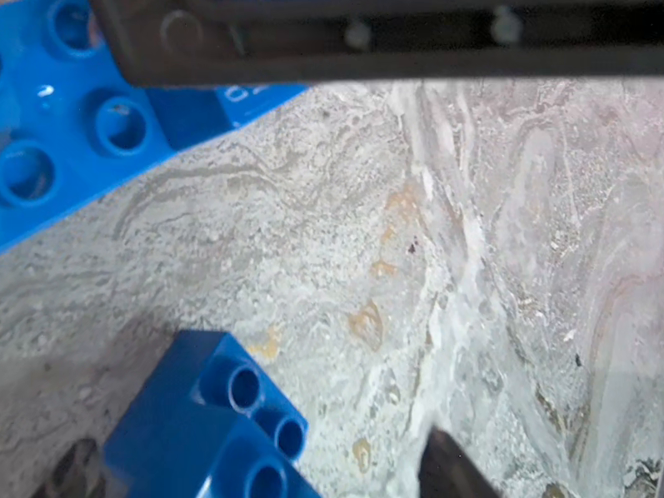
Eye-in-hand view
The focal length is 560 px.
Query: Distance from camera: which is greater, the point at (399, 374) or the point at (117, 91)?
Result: point at (399, 374)
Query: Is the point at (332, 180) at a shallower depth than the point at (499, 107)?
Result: Yes
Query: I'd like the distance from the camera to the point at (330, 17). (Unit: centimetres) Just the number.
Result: 6.1
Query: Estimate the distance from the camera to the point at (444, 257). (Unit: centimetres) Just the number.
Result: 22.2
